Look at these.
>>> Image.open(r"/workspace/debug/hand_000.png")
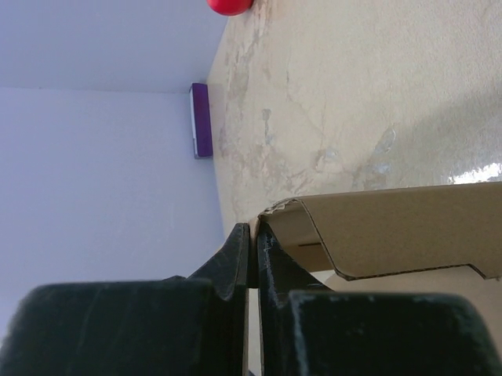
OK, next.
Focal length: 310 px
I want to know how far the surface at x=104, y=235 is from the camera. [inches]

Estimated at 28.0 in.

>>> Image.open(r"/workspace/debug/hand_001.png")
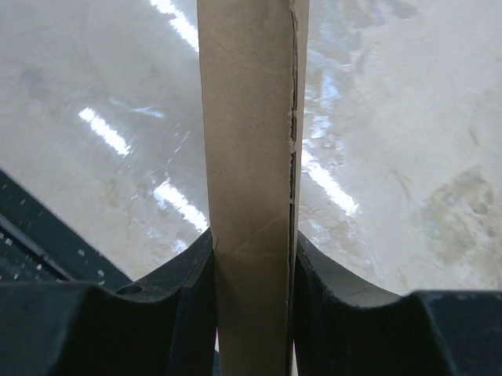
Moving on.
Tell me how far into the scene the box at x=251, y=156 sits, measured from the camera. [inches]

About 4.0 in.

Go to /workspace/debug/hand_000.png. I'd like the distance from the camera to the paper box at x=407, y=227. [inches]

The camera is 4.5 in from the paper box at x=407, y=227.

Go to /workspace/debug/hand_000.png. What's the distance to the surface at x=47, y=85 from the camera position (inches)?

Roughly 28.2 in.

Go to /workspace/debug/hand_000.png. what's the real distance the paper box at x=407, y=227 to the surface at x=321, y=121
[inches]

Best guess: 9.5 in.

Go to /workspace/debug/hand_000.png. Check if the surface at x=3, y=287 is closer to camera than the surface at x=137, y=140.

Yes.

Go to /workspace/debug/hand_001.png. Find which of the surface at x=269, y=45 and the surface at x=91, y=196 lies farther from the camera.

The surface at x=91, y=196 is farther.

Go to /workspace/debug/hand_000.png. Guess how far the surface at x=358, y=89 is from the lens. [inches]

Maybe 10.9 in.

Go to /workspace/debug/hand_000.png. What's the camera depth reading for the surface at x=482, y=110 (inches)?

Around 7.1 in.

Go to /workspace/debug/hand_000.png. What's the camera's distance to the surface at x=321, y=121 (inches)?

Maybe 13.2 in.

